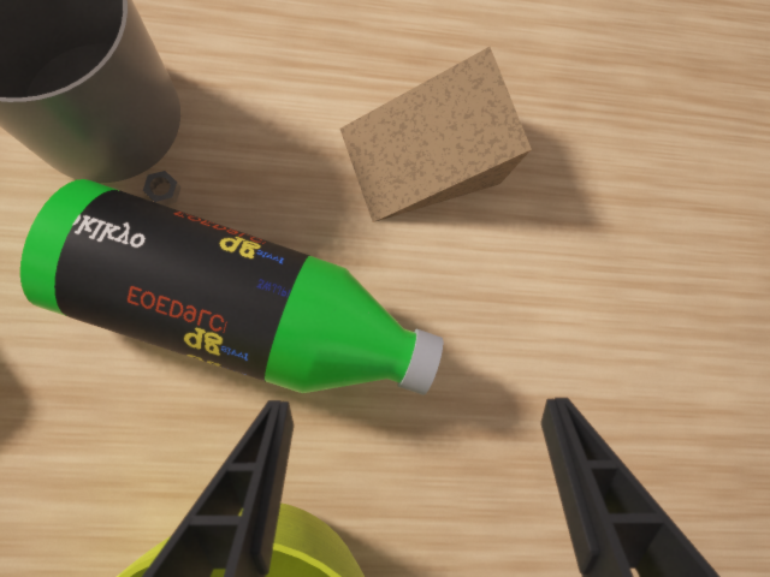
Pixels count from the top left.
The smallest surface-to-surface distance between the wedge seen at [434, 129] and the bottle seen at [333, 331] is 46 mm.
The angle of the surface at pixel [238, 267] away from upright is 70 degrees.
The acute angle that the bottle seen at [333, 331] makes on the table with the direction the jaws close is 19 degrees.
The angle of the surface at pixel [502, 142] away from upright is 59 degrees.
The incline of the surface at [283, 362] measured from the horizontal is 42 degrees.
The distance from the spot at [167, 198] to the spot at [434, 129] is 151 mm.
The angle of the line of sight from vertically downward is 12 degrees.
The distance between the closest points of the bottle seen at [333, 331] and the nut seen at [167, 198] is 13 mm.
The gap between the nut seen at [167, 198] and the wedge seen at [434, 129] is 96 mm.
